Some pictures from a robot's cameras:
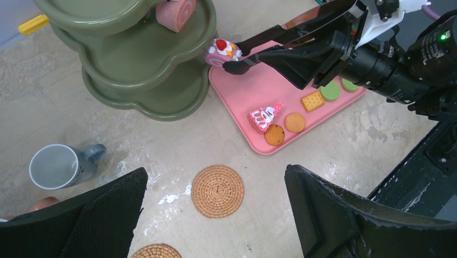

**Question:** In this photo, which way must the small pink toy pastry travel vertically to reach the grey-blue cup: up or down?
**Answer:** down

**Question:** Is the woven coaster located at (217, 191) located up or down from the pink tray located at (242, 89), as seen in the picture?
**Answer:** down

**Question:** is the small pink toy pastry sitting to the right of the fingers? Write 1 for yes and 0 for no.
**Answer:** 0

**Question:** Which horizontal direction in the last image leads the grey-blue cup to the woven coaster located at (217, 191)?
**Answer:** right

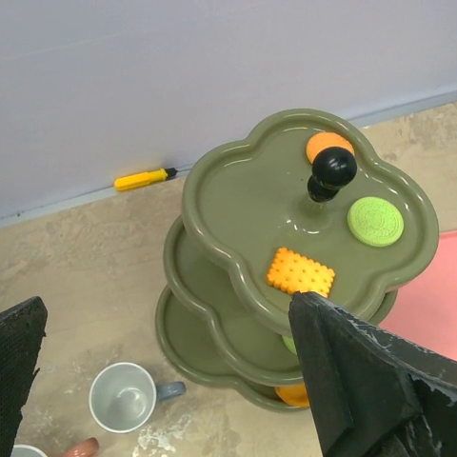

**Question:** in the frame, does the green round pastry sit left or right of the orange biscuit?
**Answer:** right

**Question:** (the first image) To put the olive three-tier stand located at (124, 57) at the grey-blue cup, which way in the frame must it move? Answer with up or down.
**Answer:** down

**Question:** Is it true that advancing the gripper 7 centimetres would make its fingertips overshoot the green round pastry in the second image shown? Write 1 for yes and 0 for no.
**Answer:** 0

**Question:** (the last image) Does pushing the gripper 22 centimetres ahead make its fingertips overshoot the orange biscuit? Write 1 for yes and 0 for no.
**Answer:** 1

